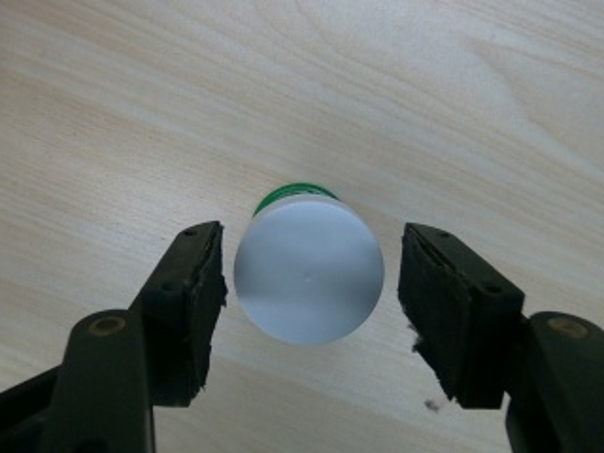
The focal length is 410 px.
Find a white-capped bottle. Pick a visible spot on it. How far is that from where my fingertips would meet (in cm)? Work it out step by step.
Where the fingertips would meet: pixel (309, 249), depth ≈ 11.2 cm
White-capped bottle: pixel (308, 270), depth ≈ 8.9 cm
Ahead = object depth - fingertip depth = 8.9 - 11.2 = -2.3 cm
Right of the fingertips ≈ -0.2 cm
Down from the fingertips ≈ 0.3 cm
Total distance = sqrt(ahead^2 + right^2 + down^2) = sqrt((-2.3)^2 + (-0.2)^2 + 0.3^2) = 2.3 cm
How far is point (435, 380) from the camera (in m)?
0.171
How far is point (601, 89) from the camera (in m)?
0.148
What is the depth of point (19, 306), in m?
0.169
